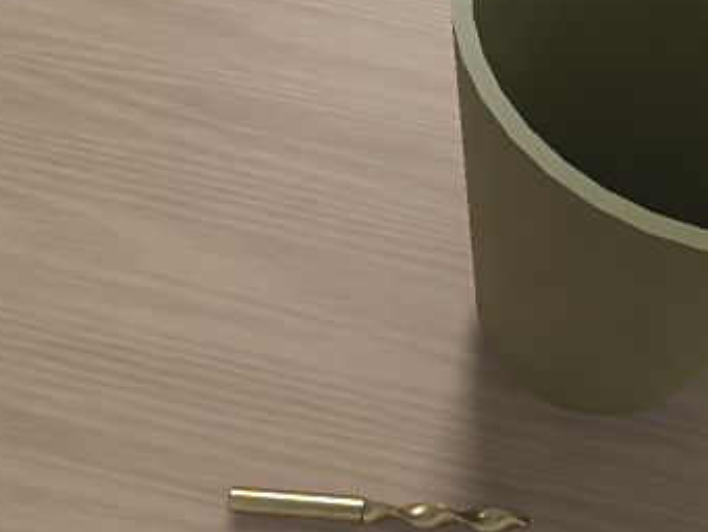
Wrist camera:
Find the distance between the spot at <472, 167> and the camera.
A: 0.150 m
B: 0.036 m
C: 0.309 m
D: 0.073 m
A
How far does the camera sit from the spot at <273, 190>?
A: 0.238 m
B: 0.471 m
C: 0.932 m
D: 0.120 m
A
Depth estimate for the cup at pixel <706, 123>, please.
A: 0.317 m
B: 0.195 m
B
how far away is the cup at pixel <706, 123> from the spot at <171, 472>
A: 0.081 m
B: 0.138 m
B
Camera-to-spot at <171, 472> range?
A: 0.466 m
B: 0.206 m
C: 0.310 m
B
